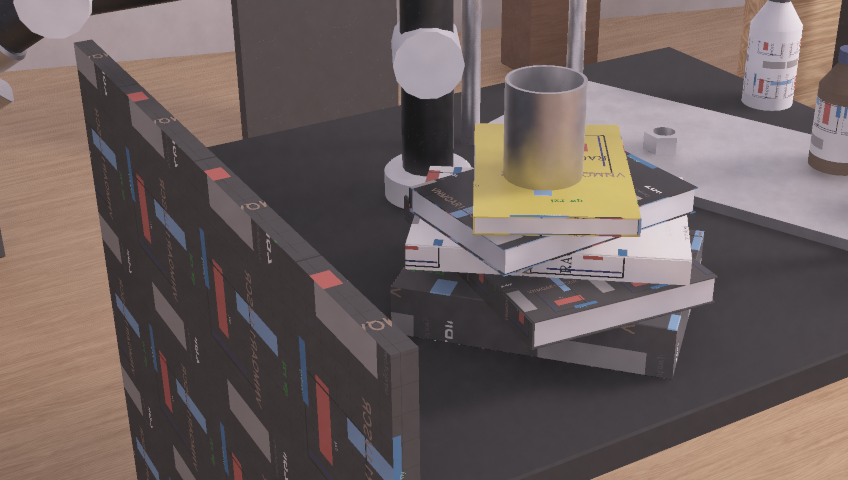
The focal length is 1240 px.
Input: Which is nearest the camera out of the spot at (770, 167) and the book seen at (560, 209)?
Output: The book seen at (560, 209)
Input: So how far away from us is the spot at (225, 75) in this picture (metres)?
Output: About 3.420 m
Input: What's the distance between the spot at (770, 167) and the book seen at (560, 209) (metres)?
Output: About 0.455 m
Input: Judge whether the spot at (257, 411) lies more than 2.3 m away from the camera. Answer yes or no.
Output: No
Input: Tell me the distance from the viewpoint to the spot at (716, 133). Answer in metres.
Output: About 1.428 m
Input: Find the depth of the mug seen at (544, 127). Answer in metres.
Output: About 0.983 m
